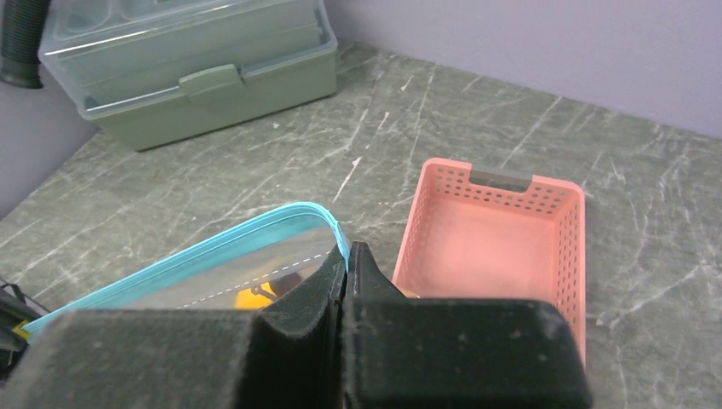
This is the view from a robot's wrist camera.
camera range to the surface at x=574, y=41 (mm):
590
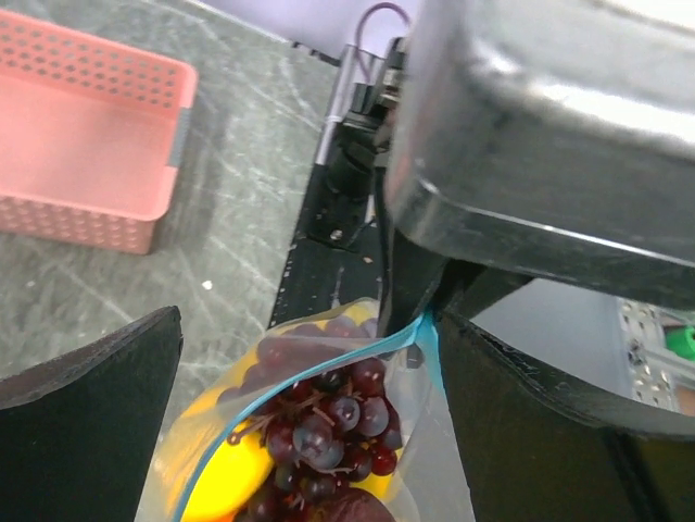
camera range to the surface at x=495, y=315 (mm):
617
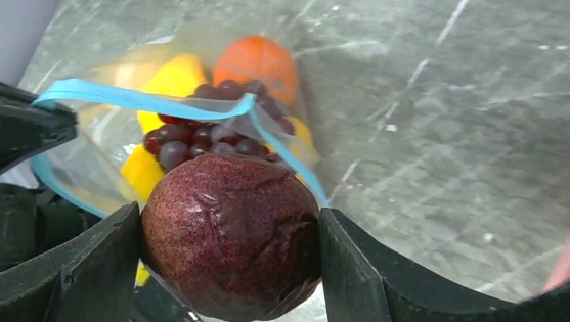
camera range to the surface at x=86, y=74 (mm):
548
